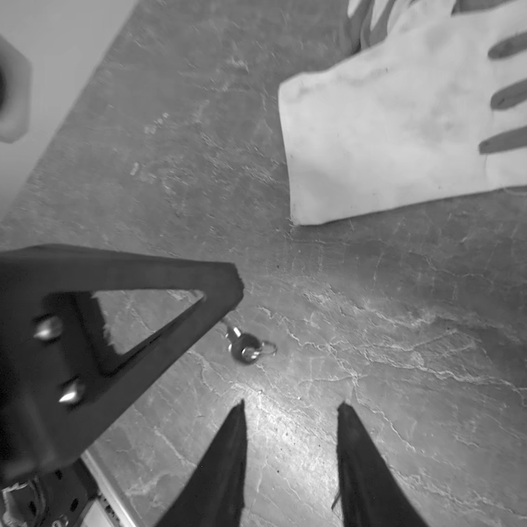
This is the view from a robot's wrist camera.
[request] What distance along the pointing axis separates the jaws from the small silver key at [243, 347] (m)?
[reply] 0.135 m
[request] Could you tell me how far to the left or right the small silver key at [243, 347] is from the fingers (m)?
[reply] 0.039 m left
